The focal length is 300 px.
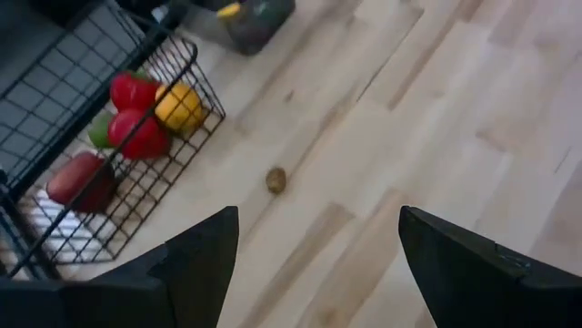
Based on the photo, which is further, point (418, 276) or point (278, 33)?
point (278, 33)

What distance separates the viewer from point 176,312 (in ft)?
0.206

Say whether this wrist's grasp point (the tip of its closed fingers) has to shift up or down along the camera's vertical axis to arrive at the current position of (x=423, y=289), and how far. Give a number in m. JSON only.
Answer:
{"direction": "down", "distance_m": 0.019}

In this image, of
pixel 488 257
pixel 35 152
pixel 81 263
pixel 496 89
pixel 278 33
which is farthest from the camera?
pixel 35 152

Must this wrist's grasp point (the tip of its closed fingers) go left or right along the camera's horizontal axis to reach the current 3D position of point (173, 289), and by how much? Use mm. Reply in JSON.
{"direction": "left", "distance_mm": 35}

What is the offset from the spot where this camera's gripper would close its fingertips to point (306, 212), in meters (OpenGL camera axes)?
(0.005, -0.032, -0.219)

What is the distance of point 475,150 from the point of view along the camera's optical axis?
307 millimetres

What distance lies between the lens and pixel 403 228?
10.4cm

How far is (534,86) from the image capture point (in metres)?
0.316

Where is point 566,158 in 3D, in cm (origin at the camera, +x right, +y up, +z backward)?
(26.5, 0.8, -28.2)

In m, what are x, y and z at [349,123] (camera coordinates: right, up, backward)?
(0.068, 0.052, -0.357)

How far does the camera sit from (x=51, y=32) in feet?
7.340

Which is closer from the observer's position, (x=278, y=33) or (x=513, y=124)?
(x=513, y=124)

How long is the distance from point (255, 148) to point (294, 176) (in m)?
0.065

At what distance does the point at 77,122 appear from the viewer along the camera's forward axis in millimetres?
468

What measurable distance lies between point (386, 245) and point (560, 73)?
0.871 ft

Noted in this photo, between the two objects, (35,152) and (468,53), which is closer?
(468,53)

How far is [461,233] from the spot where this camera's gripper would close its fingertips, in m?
0.046

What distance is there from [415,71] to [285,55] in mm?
179

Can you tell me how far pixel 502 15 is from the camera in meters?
0.358

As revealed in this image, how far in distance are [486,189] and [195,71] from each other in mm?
422

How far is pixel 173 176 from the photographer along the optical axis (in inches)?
15.52

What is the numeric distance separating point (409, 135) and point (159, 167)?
1.071 ft

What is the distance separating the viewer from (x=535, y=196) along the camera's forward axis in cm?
27.7

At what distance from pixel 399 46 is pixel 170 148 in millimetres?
337

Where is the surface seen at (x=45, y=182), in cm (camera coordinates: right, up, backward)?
(-38.3, -2.5, -45.0)

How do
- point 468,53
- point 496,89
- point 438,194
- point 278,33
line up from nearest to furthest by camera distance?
point 438,194 → point 496,89 → point 468,53 → point 278,33
